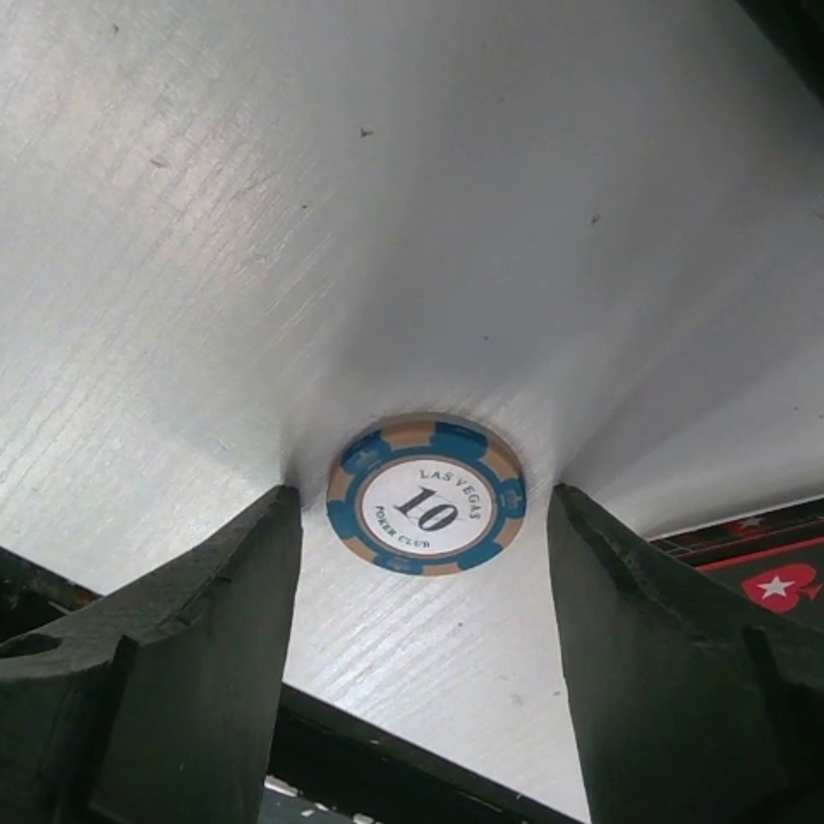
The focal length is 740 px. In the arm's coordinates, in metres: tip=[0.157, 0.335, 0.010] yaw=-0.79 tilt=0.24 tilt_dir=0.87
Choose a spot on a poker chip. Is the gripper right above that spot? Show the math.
Poker chip: pixel (428, 490)
Going straight down, the gripper lands at: (424, 496)
Error right in the image ~ 0.001 m
Error up in the image ~ 0.004 m
Image right, in the arm's axes = (cos(yaw), sin(yaw)) = (cos(-0.79), sin(-0.79)) = (0.704, -0.710)
Image up, in the arm's axes = (-sin(yaw), cos(yaw)) = (0.710, 0.704)
Move = error right * image right + error up * image up = 0.001 * (0.704, -0.710) + 0.004 * (0.710, 0.704) = (0.004, 0.002) m
Target = tip + move = (0.157, 0.335) + (0.004, 0.002) = (0.161, 0.337) m
Distance to move = sqrt(0.004**2 + 0.002**2) = 0.004 m
Lined up (within 0.02 m)? 0.004 < 0.02, so yes
